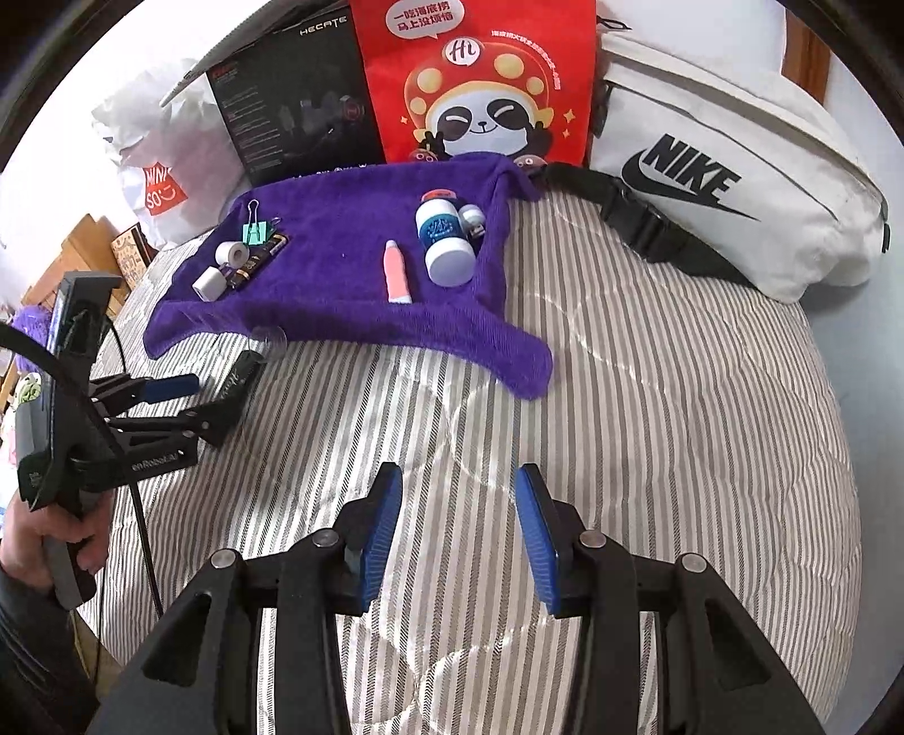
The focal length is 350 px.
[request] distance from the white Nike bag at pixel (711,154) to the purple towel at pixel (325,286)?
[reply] About 35.9 cm apart.
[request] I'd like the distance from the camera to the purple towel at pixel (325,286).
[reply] Close to 27.0 cm.
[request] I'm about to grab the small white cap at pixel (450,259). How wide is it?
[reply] 3.4 cm wide.
